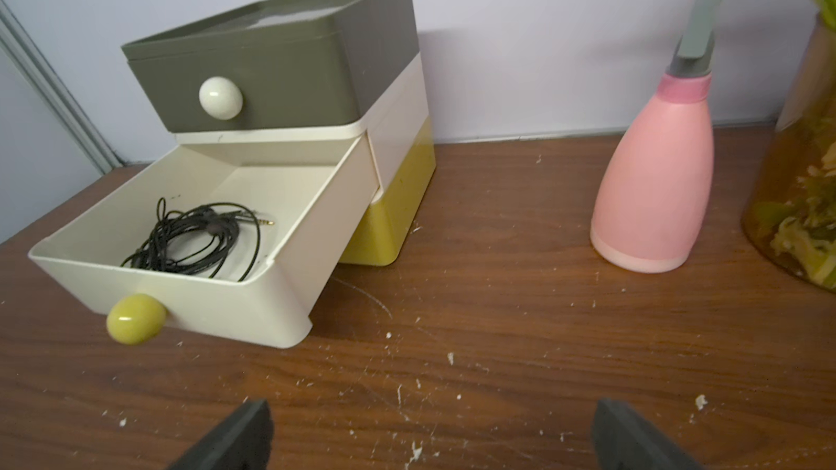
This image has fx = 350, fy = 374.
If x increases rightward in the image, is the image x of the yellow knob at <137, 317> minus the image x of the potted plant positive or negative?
Negative
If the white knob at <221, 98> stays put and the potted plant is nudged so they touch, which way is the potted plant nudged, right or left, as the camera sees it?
Left
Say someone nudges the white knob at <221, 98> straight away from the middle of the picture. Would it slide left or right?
Left
